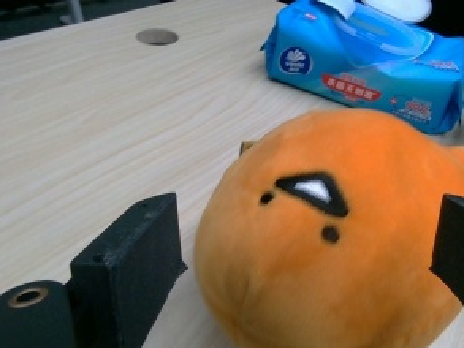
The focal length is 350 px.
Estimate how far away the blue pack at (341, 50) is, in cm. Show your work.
Real span ≈ 18.9 cm
Endpoints: (274, 28), (463, 91)
Apparent span = √((463 - 274)² + (91 - 28)²) = 199 px
Depth = focal length · real span / apparent span = 350 · 18.9 / 199 = 33.2 cm
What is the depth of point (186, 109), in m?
0.321
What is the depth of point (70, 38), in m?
0.387
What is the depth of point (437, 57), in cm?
33.5
